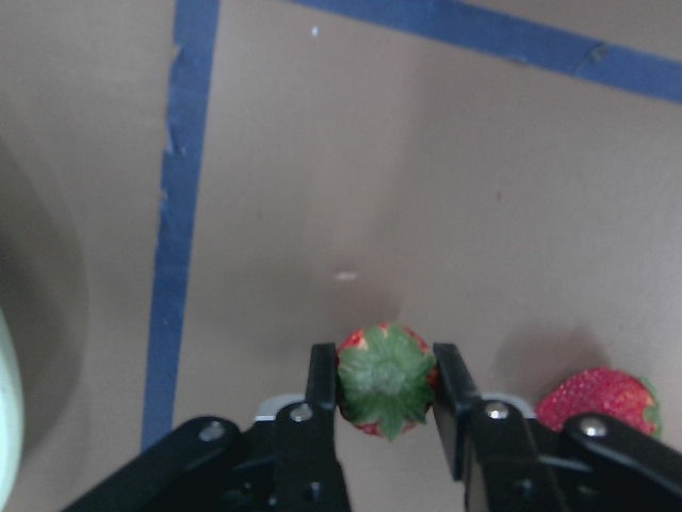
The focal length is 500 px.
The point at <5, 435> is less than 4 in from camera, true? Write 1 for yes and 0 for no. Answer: 0
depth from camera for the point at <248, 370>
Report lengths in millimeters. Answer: 164
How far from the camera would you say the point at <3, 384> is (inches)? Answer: 5
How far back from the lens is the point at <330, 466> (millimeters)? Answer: 88
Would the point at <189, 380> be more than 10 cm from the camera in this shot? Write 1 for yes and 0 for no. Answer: 1
